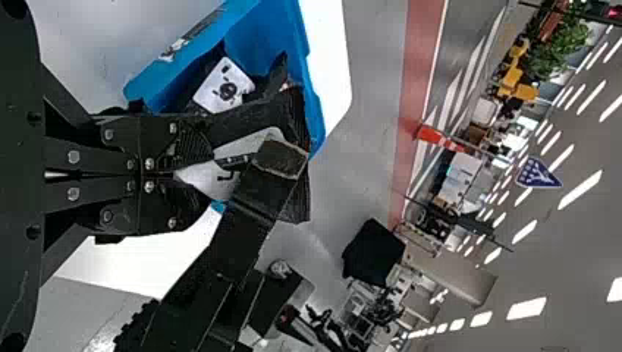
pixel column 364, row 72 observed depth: 2.55 metres
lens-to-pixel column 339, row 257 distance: 4.86 metres
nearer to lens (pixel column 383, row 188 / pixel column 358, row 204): pixel column 358, row 204
